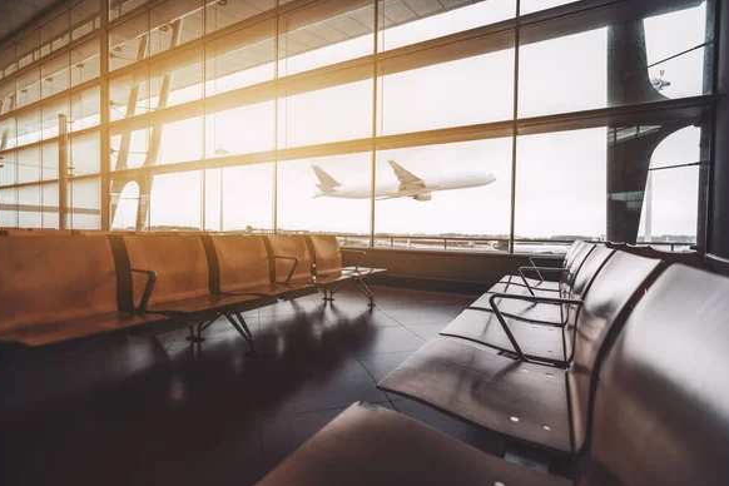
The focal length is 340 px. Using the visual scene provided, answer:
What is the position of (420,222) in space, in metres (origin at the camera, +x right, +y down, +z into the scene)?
(1.43, -0.54, 8.74)

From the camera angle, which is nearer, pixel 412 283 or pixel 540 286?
pixel 540 286

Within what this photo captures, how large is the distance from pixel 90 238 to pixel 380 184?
712 inches

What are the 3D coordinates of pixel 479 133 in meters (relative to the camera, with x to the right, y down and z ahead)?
(1.74, -1.67, 5.15)

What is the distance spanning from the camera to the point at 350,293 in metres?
5.13

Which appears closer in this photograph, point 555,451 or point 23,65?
point 555,451

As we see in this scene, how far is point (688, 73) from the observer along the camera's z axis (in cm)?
410

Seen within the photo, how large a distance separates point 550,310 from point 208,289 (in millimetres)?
2697

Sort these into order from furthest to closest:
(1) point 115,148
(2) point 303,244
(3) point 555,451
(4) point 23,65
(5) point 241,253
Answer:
(4) point 23,65 > (1) point 115,148 > (2) point 303,244 > (5) point 241,253 > (3) point 555,451

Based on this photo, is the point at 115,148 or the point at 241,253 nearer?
the point at 241,253

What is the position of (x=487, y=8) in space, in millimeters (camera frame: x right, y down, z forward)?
(1889, -3603, 5177)

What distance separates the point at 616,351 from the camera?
2.63 feet

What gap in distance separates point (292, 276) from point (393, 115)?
11.3ft

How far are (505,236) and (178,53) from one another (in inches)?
339

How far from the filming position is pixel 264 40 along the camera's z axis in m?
7.90

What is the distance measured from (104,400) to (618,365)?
2316 millimetres

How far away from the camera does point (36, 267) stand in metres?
1.88

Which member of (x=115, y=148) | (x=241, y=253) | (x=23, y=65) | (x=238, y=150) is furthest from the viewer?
(x=23, y=65)

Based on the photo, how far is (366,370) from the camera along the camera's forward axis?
2281mm

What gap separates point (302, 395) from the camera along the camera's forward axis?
6.26 ft

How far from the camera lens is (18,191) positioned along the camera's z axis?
1097 centimetres

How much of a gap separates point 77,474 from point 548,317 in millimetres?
2480

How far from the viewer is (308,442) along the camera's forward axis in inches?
30.2
